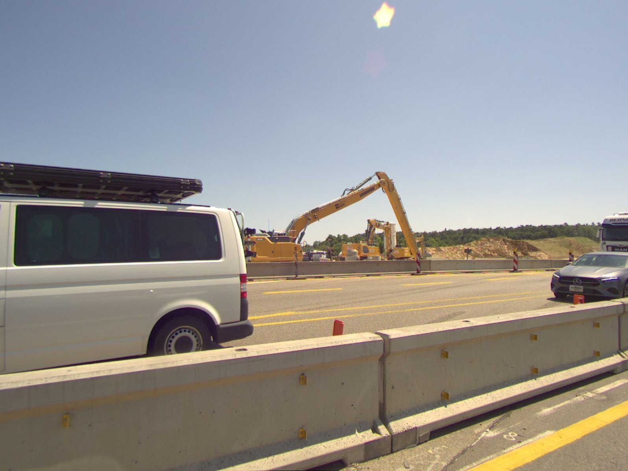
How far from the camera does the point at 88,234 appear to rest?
12.9 feet

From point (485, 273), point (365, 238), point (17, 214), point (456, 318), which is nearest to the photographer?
point (17, 214)

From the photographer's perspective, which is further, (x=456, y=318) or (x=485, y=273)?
(x=485, y=273)

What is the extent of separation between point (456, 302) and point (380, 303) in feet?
6.88

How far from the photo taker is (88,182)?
13.3 feet

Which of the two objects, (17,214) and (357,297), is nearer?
(17,214)

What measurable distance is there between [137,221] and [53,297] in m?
1.05

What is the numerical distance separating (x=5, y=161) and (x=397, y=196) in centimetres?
2981

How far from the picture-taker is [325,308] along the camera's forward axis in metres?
8.93

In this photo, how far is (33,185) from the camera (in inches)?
161

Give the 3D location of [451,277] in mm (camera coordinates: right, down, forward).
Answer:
(6404, 1880, 18207)

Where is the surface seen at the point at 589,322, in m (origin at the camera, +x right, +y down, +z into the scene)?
(3.10, 0.94, 4.46)

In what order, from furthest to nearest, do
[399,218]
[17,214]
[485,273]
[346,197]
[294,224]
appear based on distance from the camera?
[399,218] > [346,197] > [294,224] > [485,273] > [17,214]

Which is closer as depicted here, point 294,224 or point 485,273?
point 485,273

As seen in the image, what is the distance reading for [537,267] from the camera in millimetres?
27460

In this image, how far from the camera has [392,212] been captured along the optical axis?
1244 inches

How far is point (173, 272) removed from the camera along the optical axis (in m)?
4.29

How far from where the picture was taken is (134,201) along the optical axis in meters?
4.30

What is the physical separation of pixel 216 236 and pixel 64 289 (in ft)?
5.58

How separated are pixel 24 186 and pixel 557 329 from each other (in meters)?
5.93

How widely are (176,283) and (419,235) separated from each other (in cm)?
6847

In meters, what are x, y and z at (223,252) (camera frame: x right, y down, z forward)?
(-1.10, 0.20, 4.65)

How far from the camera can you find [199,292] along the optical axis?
4434mm
